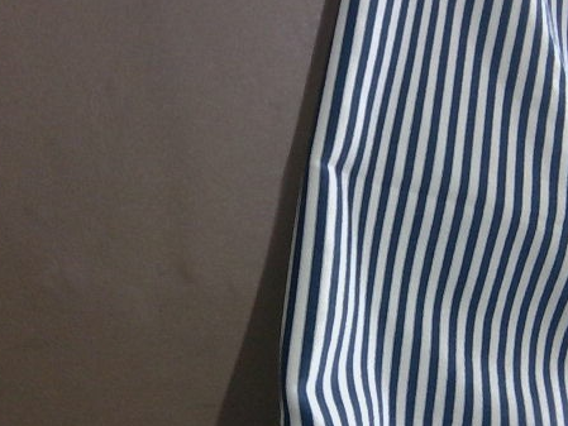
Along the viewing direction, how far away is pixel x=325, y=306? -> about 6.8 in
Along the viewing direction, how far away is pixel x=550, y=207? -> about 7.9 in
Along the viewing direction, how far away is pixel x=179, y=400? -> about 6.4 in
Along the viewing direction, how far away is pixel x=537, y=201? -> about 7.9 in
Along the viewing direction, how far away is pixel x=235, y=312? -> about 6.6 in
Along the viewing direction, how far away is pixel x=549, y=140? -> about 8.0 in
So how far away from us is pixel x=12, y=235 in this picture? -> about 5.9 in
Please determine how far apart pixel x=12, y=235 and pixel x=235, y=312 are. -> about 2.5 in
